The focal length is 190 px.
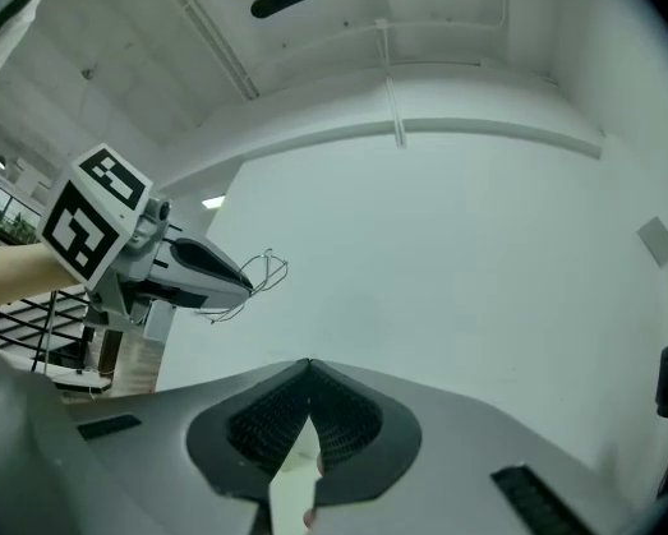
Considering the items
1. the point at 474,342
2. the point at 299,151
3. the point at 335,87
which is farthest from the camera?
the point at 335,87

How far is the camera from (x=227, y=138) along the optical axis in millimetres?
1343

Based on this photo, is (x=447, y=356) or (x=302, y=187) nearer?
(x=447, y=356)

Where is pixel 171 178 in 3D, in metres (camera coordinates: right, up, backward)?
(-1.613, 0.915, -1.453)

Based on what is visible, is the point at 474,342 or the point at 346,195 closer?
the point at 474,342

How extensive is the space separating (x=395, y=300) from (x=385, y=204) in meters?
0.35

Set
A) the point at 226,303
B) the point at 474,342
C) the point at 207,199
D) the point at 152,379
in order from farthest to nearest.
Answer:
the point at 207,199
the point at 152,379
the point at 474,342
the point at 226,303

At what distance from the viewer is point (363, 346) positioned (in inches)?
20.46

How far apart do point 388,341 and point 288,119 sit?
4.903 ft

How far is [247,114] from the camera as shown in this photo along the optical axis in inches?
58.65

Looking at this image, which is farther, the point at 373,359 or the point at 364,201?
the point at 364,201

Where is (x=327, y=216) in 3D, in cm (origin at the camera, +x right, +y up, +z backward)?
(-2.3, 20.0, -74.0)

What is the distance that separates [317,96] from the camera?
121.0 cm

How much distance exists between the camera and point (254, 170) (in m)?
1.06

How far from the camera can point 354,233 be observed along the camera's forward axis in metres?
0.68

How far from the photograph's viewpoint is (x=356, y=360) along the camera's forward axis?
0.51 meters

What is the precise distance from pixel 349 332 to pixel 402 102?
1211 millimetres

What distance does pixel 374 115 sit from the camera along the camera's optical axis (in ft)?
2.85

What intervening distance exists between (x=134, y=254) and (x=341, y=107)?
138.4cm

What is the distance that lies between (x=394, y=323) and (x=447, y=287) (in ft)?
0.61

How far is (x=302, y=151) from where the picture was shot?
99.1 cm

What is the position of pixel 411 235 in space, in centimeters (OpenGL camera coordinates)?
(25.5, 10.4, -61.3)

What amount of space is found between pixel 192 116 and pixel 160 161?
839 millimetres
